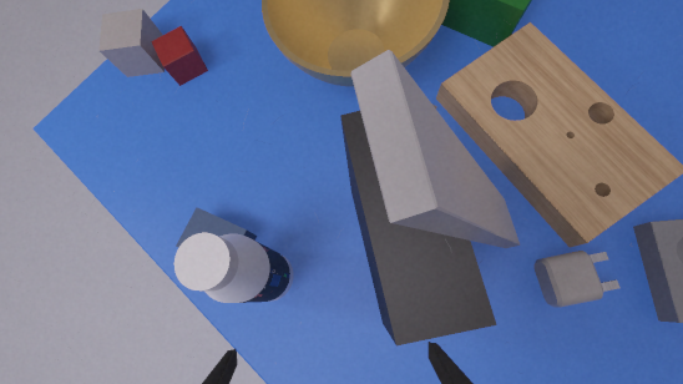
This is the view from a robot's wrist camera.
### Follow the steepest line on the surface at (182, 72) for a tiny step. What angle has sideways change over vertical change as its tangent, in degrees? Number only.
0

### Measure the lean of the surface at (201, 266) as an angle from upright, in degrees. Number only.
90

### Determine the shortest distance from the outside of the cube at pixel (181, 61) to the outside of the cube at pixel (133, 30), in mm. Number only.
5

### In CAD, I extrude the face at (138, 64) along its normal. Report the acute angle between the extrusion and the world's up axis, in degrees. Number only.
90

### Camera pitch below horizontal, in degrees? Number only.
73

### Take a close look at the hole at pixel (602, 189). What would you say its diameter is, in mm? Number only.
11

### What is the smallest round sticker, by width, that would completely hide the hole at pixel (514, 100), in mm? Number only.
37

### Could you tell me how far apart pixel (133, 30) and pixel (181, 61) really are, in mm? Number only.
52

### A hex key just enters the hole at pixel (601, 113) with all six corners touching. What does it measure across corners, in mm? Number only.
19

